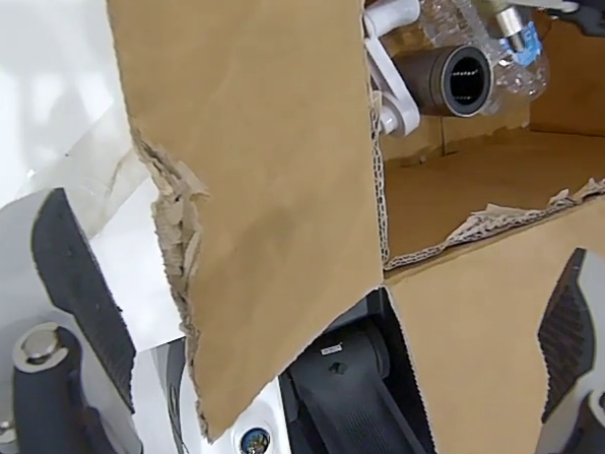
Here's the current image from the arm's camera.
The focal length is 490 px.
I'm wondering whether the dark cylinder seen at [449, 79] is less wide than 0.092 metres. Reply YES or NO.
YES
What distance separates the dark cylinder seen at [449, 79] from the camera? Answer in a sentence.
From the lens, the dark cylinder seen at [449, 79] is about 0.330 metres away.
